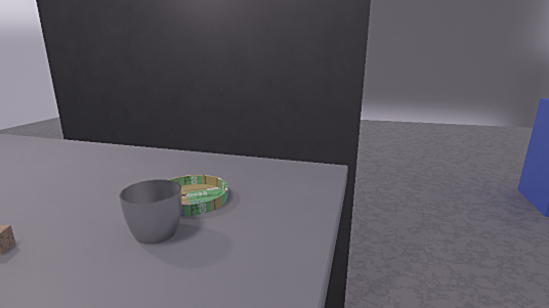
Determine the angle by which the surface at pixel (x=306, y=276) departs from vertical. 90 degrees
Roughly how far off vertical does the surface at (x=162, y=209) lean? 3 degrees
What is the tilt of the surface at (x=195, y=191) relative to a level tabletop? 0 degrees
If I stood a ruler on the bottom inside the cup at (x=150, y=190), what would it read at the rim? 4.4 cm
